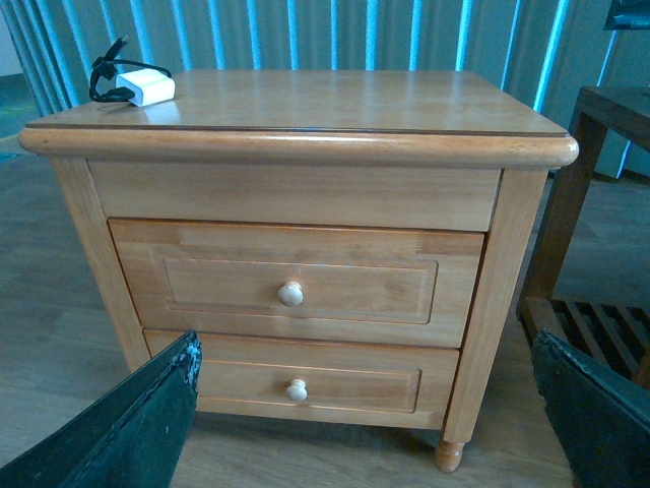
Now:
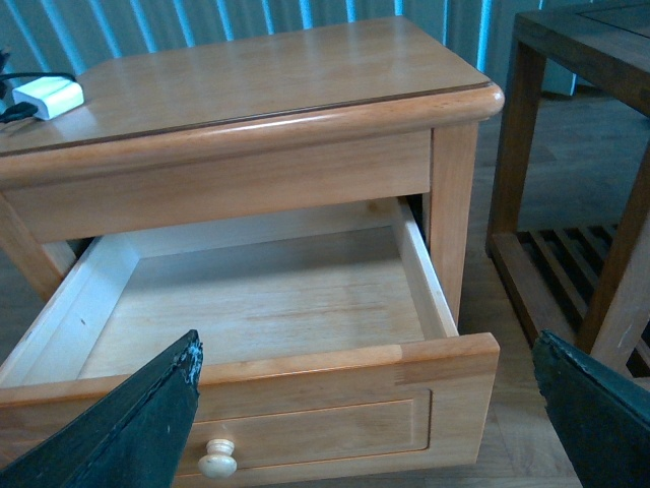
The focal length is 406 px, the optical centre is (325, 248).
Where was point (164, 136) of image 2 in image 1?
[249, 134]
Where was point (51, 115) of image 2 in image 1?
[144, 103]
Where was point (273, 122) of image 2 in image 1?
[354, 137]
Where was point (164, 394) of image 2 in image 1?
on the gripper
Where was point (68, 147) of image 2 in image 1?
[159, 130]
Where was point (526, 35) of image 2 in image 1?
[591, 106]
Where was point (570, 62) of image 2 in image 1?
[635, 135]
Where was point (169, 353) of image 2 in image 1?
on the gripper
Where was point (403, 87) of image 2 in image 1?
[481, 126]
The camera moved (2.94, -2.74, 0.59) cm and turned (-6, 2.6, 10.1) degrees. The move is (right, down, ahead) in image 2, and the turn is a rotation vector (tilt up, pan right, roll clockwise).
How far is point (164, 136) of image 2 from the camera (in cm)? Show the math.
Match in image 1: (249, 134)
Lens distortion: small
Without the rotation = (249, 134) rotated by (6, -2.6, -10.1) degrees = (203, 103)
Disparity in x = 203 - 164 = 39 px
Pixels from centre = 203 - 325 = -122 px
Depth = (focal length · move right - pixels from centre · move ahead) / disparity = (406 · 2.94 - (-122) · 0.59) / 39 = (1193.64 - (-71.98)) / 39 = 1265.62 / 39 = 32.5 cm
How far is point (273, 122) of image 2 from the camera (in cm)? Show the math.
Match in image 1: (354, 137)
Lens distortion: small
Without the rotation = (354, 137) rotated by (6, -2.6, -10.1) degrees = (312, 88)
Disparity in x = 312 - 273 = 39 px
Pixels from centre = 312 - 325 = -13 px
Depth = (focal length · move right - pixels from centre · move ahead) / disparity = (406 · 2.94 - (-13) · 0.59) / 39 = (1193.64 - (-7.67)) / 39 = 1201.31 / 39 = 30.8 cm
